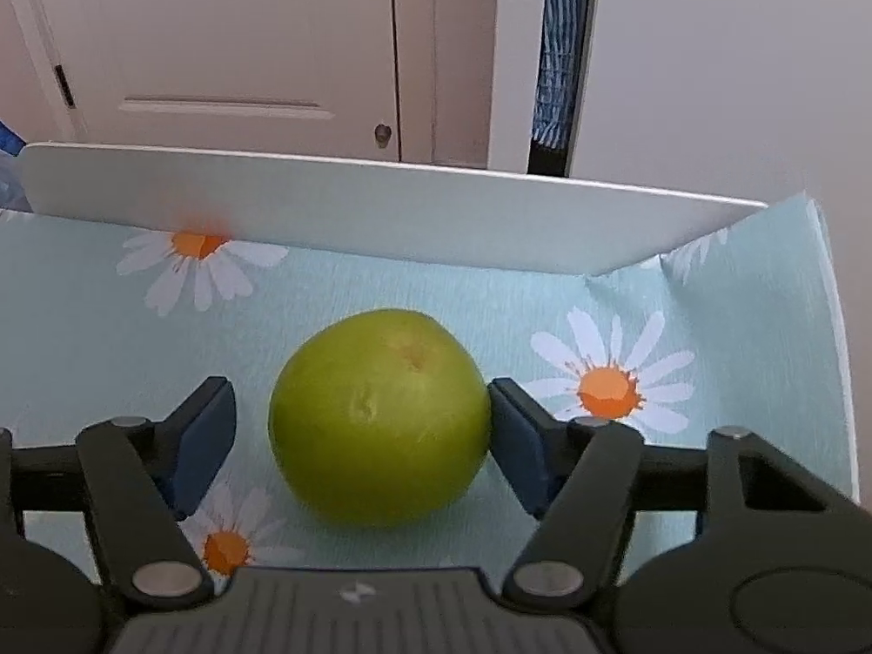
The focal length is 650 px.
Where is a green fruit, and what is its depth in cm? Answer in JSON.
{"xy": [378, 410], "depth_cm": 13.3}
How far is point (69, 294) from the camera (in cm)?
22.1
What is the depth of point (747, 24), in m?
0.204
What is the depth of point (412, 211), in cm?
20.6
